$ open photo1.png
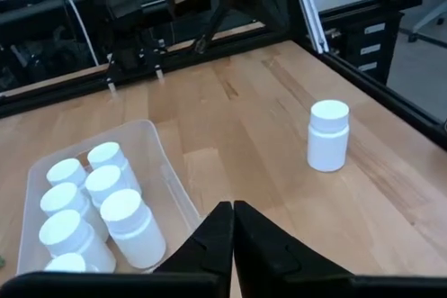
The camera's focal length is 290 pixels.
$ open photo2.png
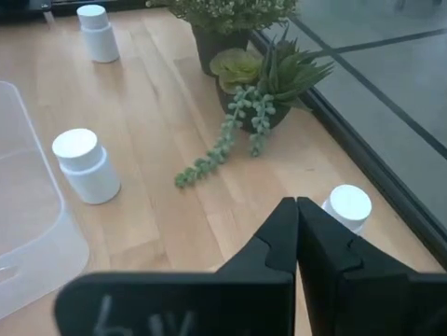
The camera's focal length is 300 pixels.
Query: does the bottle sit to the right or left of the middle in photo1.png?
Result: right
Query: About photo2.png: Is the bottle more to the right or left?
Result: left
